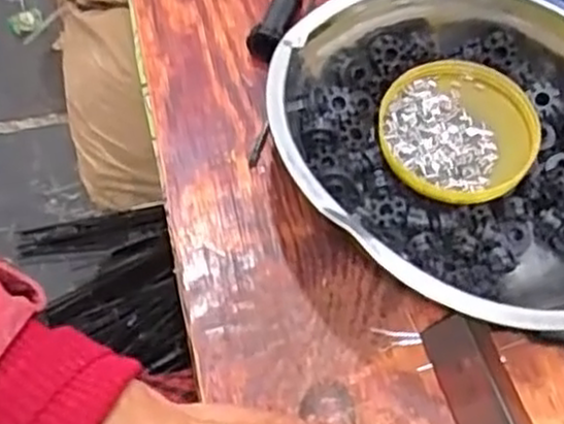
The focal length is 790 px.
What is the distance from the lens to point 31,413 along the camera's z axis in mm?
318

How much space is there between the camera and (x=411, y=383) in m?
0.39

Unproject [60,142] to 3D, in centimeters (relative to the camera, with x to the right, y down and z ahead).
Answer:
(-36.9, -11.5, 133.2)

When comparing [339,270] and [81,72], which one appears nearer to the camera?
[339,270]

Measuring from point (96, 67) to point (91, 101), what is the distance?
0.07 meters

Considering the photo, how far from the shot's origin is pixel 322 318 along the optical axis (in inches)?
15.91

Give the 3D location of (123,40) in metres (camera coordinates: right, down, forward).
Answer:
(-0.201, -0.216, 1.004)

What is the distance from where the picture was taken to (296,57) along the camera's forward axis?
0.43 meters

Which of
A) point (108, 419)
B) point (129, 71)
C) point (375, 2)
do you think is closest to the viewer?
point (108, 419)

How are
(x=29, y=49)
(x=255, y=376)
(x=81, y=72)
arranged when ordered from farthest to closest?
(x=29, y=49)
(x=81, y=72)
(x=255, y=376)

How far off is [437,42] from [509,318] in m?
0.18

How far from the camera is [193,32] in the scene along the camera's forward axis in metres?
0.48

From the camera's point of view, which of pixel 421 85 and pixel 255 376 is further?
pixel 421 85

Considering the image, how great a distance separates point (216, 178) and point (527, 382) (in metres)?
0.19

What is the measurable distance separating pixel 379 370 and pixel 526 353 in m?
0.08

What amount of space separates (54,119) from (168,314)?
46.8 centimetres

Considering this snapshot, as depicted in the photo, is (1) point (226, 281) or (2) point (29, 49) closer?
(1) point (226, 281)

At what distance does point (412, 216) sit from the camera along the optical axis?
1.350 feet

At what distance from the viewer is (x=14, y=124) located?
1358mm

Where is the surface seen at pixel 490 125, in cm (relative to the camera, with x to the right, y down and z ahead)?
(11.4, -4.8, 43.1)

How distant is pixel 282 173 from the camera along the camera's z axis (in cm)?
43.7

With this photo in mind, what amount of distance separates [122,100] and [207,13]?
2.055 ft

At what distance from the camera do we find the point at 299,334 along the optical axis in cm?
39.9
